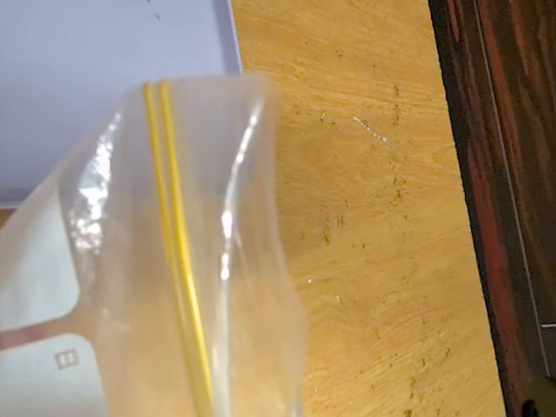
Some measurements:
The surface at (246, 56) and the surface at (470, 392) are 39.5 centimeters apart.
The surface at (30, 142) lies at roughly 24.0 centimeters from the camera.
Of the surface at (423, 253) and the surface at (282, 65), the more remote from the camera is the surface at (423, 253).
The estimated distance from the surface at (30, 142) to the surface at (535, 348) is 59.7 centimeters.
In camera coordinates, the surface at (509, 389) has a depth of 64.4 centimeters.
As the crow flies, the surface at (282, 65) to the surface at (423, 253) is 23.2 centimeters.
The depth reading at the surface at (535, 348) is 62.6 centimeters.
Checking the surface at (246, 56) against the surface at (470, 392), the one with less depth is the surface at (246, 56).
